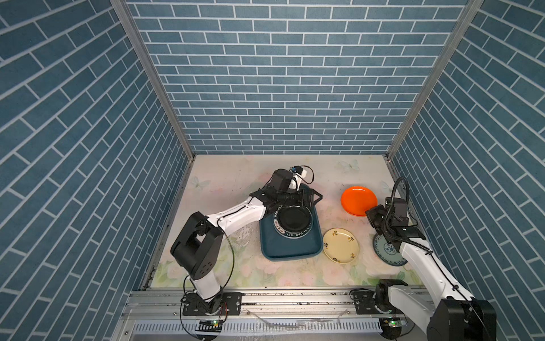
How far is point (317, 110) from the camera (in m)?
1.060
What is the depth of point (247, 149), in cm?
126.5
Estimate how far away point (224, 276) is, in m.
0.821
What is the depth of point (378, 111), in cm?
106.6
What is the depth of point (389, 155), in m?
1.274
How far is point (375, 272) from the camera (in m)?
0.831
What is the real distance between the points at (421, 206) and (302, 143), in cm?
68.7
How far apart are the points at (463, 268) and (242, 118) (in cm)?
113.3
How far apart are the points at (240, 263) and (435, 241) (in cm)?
84.5
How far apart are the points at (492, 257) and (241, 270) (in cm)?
85.1
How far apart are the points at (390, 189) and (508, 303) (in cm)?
57.4
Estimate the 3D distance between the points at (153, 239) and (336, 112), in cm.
104.6
